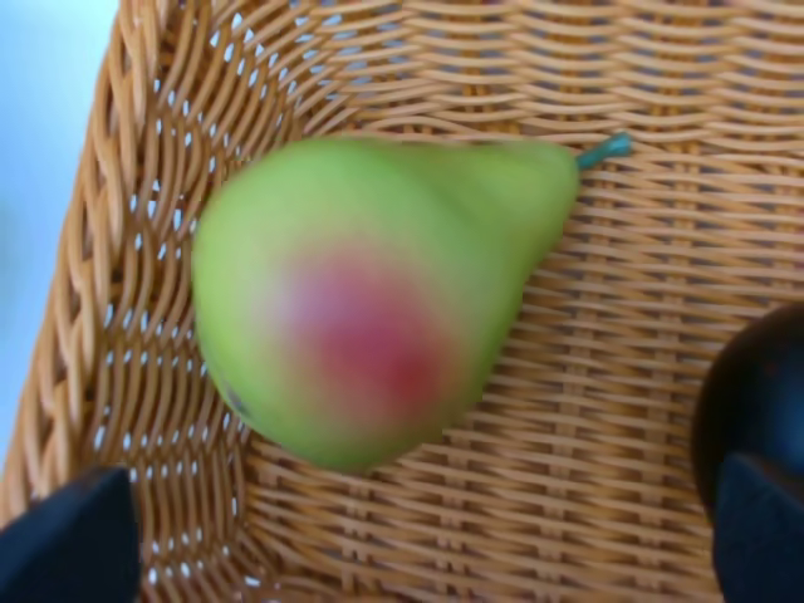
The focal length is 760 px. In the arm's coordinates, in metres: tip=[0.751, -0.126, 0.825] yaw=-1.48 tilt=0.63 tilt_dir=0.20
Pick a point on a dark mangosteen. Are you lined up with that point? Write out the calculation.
Dark mangosteen: pixel (754, 383)
Spot straight below the gripper: (443, 496)
Error right in the image ~ 0.063 m
Error up in the image ~ 0.021 m
Image right, in the arm's axes = (cos(yaw), sin(yaw)) = (cos(-1.48), sin(-1.48)) = (0.091, -0.996)
Image up, in the arm's axes = (-sin(yaw), cos(yaw)) = (0.996, 0.091)
Move = error right * image right + error up * image up = 0.063 * (0.091, -0.996) + 0.021 * (0.996, 0.091) = (0.027, -0.061) m
New position = tip + move = (0.751, -0.126) + (0.027, -0.061) = (0.778, -0.187) m
Length of the move = sqrt(0.027**2 + (-0.061)**2) = 0.067 m
Lined up (within 0.02 m)? 0.067 >= 0.02, so no
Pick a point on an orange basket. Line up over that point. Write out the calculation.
Orange basket: pixel (603, 478)
Spot straight below the gripper: (443, 496)
Error right in the image ~ 0.042 m
Error up in the image ~ 0.004 m
Image right, in the arm's axes = (cos(yaw), sin(yaw)) = (cos(-1.48), sin(-1.48)) = (0.091, -0.996)
Image up, in the arm's axes = (-sin(yaw), cos(yaw)) = (0.996, 0.091)
Move = error right * image right + error up * image up = 0.042 * (0.091, -0.996) + 0.004 * (0.996, 0.091) = (0.008, -0.041) m
New position = tip + move = (0.751, -0.126) + (0.008, -0.041) = (0.759, -0.167) m
Length of the move = sqrt(0.008**2 + (-0.041)**2) = 0.042 m
Lined up to begin with (within 0.02 m)? 0.042 >= 0.02, so no
